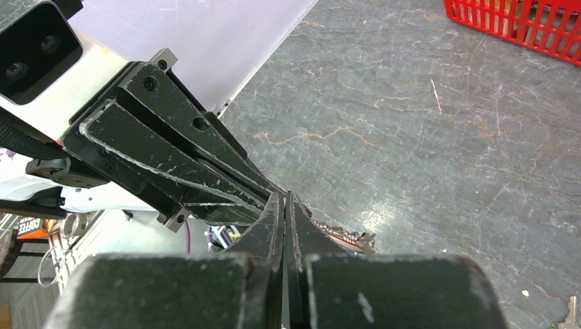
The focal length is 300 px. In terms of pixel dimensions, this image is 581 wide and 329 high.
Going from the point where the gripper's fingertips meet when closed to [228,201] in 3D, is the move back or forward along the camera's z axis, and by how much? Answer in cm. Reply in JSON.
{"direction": "forward", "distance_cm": 2.4}

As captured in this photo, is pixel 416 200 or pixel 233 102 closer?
pixel 416 200

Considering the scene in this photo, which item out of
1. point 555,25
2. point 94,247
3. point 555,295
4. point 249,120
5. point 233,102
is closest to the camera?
point 555,295

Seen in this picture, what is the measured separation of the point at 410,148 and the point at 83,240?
0.856 meters

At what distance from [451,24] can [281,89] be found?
0.344 m

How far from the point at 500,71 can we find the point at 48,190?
712 millimetres

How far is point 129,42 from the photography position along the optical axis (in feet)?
1.851

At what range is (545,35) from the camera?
39.9cm

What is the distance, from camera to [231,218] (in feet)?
0.635

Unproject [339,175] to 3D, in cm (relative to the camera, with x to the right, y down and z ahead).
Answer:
(9.0, 1.9, 52.9)

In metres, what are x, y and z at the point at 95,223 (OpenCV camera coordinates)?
(-0.530, 0.161, 0.801)

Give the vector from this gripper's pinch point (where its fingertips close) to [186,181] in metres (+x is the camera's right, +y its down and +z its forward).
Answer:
(-0.053, -0.009, 0.008)

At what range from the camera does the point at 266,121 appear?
644 mm

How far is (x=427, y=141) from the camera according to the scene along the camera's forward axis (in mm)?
479

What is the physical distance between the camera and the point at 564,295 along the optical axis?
351 mm

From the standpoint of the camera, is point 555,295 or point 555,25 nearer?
point 555,295

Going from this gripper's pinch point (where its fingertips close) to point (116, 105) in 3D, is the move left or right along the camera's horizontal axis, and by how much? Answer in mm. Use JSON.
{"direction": "left", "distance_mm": 84}

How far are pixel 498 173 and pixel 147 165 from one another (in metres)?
0.460

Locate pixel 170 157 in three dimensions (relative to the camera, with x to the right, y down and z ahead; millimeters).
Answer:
(-63, -4, 156)

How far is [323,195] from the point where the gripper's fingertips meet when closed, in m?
0.388

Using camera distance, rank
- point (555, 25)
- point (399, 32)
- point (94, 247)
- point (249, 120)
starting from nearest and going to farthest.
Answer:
point (555, 25), point (399, 32), point (249, 120), point (94, 247)

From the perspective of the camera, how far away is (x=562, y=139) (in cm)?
39.9

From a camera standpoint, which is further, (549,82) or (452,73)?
(452,73)

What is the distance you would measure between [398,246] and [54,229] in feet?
3.041

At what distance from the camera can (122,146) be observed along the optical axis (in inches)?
5.76

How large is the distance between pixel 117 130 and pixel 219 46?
1.968 feet

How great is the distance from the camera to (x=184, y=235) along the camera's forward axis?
646 millimetres
